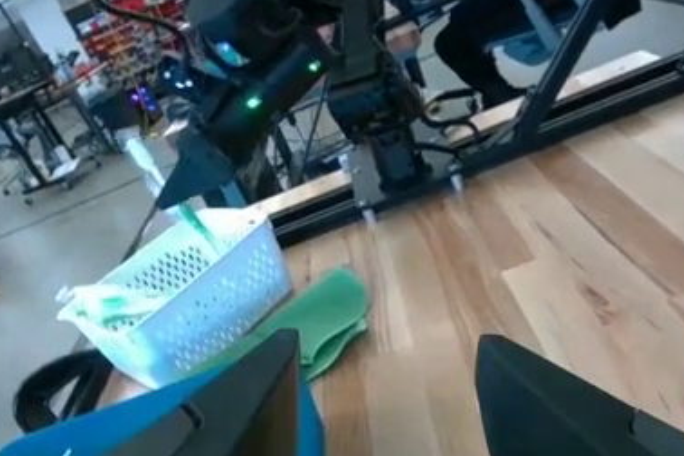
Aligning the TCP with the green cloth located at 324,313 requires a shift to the left.
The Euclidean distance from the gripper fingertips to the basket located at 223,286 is 0.449 m.
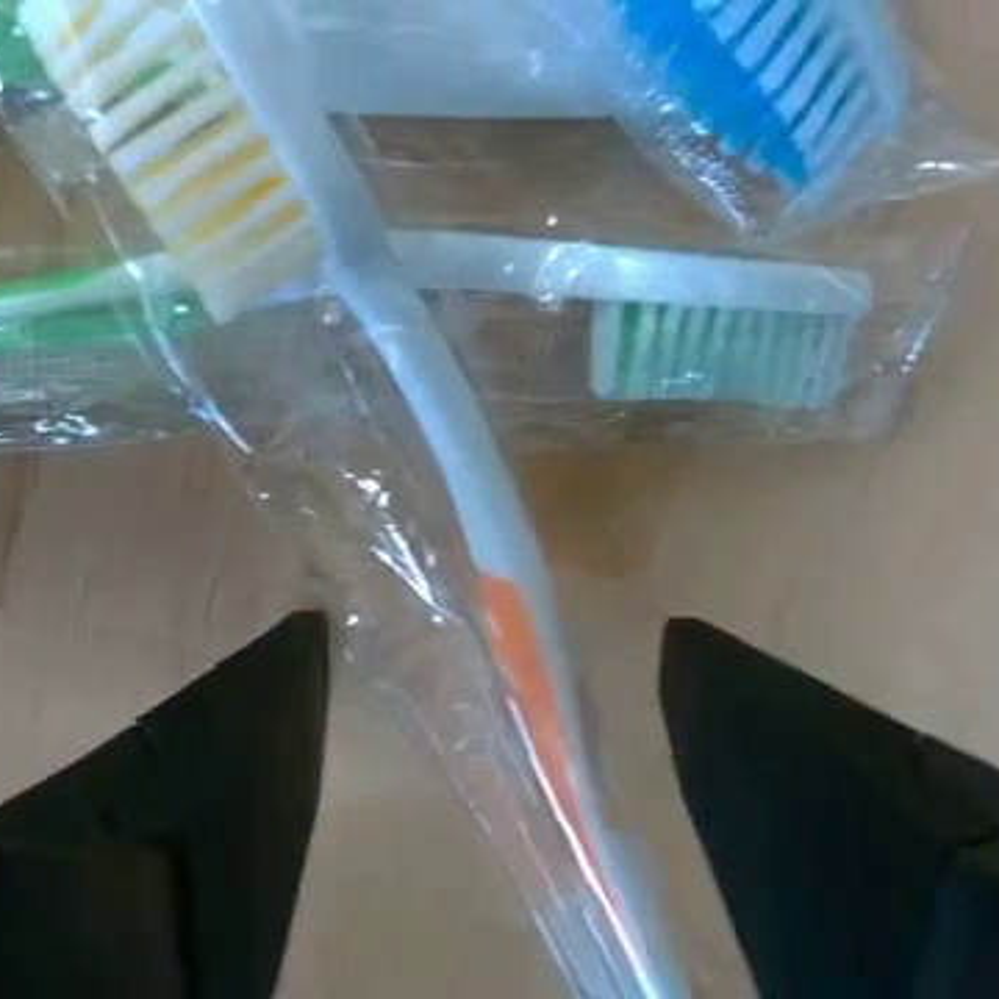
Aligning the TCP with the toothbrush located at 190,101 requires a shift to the left.
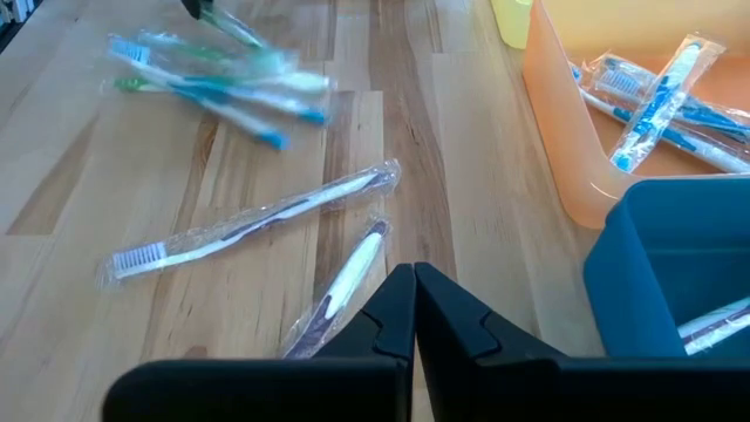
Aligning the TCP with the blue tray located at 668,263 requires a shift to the right.
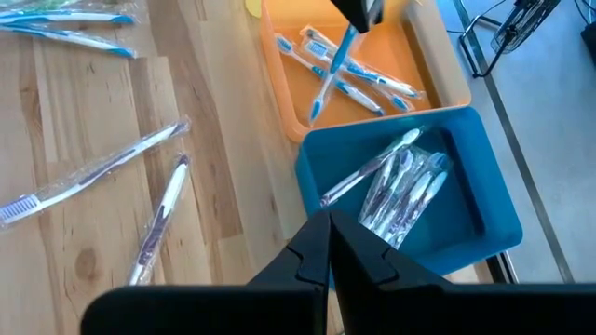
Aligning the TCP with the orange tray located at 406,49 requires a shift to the right.
